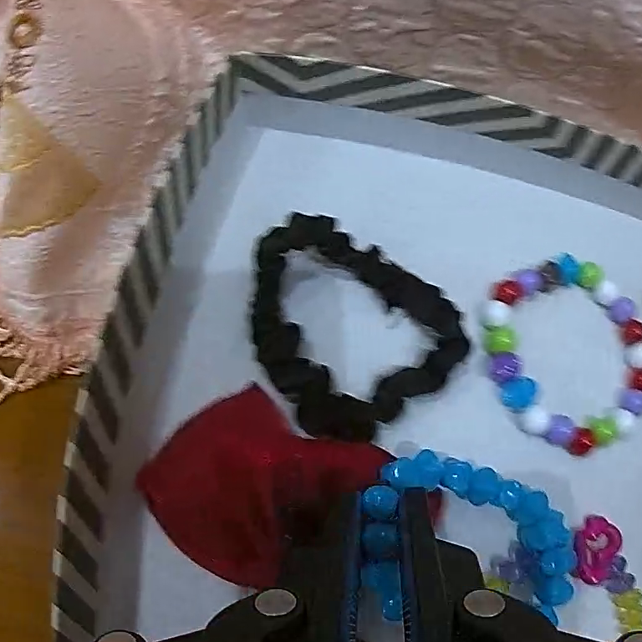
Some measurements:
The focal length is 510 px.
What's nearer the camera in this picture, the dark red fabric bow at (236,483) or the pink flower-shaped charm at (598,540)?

the dark red fabric bow

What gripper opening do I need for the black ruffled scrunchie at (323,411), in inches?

2.0 inches

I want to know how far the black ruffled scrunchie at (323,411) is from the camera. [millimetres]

139 millimetres

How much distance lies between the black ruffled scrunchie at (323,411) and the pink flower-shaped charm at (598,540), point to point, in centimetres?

9.4 centimetres

